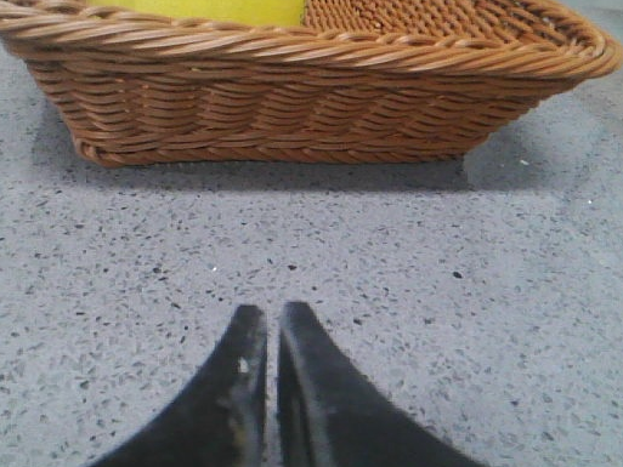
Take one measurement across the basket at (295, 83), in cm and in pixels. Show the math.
True size: about 22.5 cm
Edge pixels: (11, 52), (622, 52)
Size in pixels = 622 - 11 = 611 px
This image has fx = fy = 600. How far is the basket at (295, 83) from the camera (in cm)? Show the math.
Distance from the camera = focal length * true size / size in pixels = 600 * 22.5 / 611 = 22.1 cm
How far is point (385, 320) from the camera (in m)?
0.19
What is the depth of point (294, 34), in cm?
19.4
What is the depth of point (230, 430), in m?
0.07
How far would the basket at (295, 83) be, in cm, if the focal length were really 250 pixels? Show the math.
Distance from the camera = focal length * true size / size in pixels = 250 * 22.5 / 611 = 9.2 cm
